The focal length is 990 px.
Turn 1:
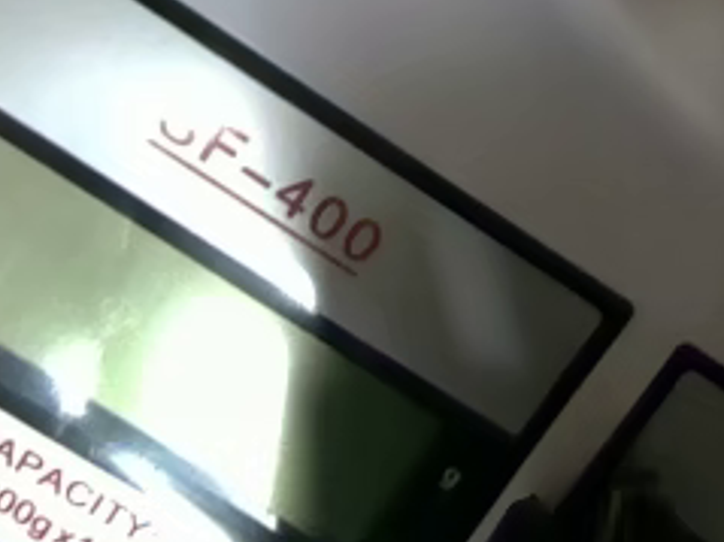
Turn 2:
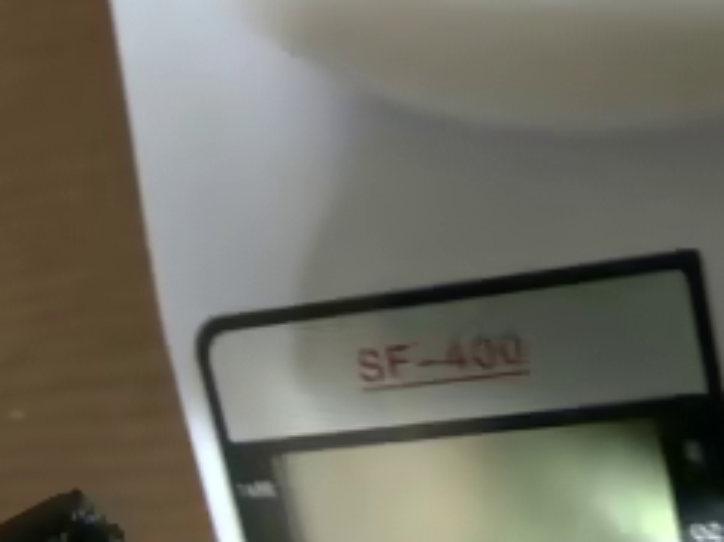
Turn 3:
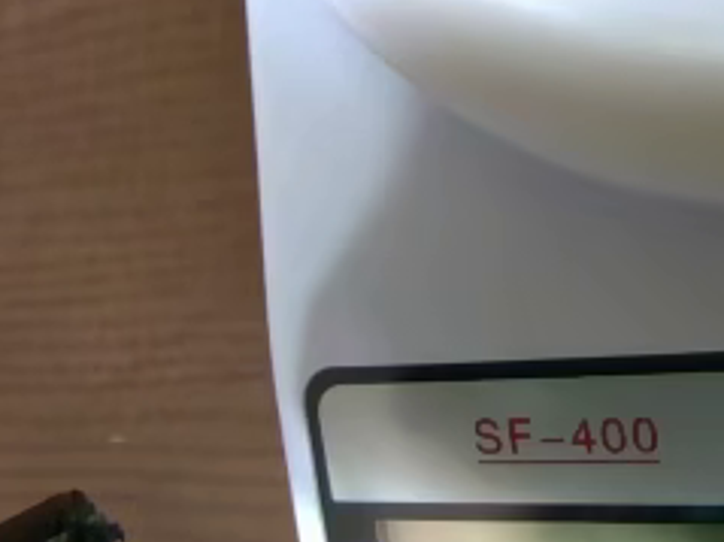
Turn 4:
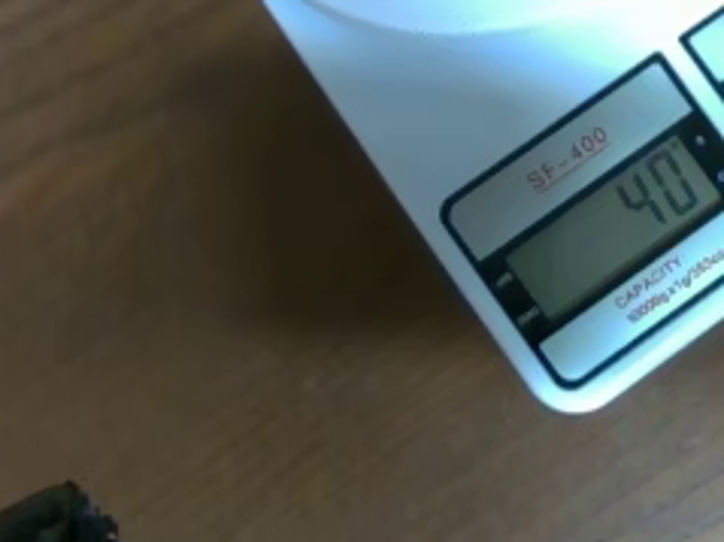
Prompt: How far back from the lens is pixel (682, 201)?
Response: Looks like 0.229 m.

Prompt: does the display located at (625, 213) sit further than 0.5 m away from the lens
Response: no

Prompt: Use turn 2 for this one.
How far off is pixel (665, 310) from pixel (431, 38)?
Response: Roughly 0.041 m.

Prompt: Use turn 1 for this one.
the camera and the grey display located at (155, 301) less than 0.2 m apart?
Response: yes

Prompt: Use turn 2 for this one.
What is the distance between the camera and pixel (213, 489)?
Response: 0.142 m or so.

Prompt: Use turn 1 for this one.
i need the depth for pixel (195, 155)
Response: Somewhere near 0.093 m.

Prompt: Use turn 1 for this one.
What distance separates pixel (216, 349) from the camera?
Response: That's 0.097 m.

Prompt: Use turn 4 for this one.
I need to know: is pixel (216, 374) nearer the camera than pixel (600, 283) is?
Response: no

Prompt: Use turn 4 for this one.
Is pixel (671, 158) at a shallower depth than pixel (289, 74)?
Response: yes

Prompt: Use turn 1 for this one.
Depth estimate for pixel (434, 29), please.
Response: Maybe 0.086 m.

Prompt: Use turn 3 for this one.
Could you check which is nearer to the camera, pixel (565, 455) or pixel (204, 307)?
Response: Pixel (565, 455).

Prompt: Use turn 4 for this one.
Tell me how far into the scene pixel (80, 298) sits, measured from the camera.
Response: 0.286 m.

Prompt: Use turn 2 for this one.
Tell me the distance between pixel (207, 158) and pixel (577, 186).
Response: It comes to 0.049 m.

